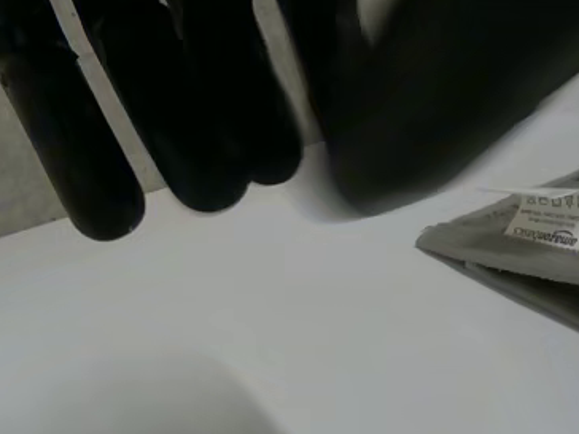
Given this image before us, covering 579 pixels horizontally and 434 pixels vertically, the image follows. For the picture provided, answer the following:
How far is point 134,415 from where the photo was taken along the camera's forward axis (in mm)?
319

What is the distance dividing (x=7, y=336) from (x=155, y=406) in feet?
0.536

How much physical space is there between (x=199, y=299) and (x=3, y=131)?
0.288 m

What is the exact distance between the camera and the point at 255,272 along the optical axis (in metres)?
0.429

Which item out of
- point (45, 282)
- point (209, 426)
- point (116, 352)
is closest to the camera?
point (209, 426)

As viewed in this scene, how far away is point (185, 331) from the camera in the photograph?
1.254ft

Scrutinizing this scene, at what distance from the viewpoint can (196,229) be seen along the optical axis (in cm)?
52.8

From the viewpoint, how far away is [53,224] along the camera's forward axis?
58.9 centimetres

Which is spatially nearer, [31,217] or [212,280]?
[212,280]

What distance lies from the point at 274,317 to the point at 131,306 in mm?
117

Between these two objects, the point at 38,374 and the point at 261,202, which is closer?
the point at 38,374

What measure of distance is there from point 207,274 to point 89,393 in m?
0.125

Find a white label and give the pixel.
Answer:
(552, 218)

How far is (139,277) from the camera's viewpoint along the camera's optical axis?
0.467m

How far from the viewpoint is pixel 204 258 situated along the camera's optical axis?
0.471 metres

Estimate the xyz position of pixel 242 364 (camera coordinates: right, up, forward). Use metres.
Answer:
(-0.025, -0.080, 0.335)

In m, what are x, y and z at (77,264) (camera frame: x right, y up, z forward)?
(-0.174, -0.039, 0.511)

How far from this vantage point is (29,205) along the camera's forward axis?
593 millimetres
